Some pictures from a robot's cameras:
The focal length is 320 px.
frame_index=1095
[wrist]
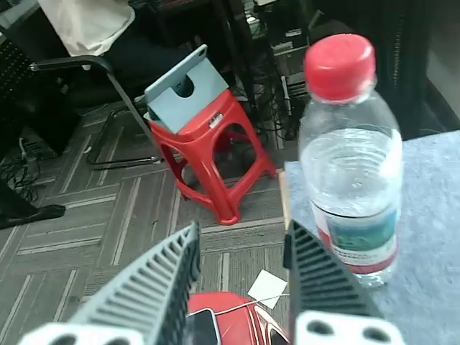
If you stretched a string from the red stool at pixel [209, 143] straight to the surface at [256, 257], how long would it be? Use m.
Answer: 0.44
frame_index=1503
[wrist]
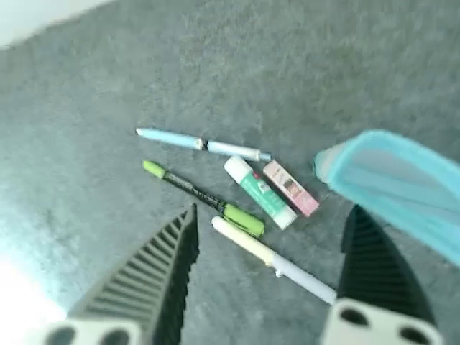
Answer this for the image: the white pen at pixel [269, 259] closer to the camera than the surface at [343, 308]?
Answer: nope
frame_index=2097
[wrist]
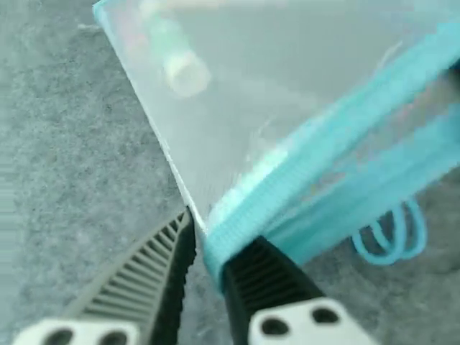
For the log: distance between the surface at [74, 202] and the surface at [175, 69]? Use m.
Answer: 0.10
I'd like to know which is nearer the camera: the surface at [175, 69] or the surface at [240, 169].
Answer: surface at [240, 169]
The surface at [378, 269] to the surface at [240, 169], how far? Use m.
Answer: 0.10
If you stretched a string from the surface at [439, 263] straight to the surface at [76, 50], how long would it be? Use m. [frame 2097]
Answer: 0.26
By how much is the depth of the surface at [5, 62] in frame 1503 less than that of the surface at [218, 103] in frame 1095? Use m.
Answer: 0.70
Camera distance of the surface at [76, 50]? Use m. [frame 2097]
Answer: 0.22
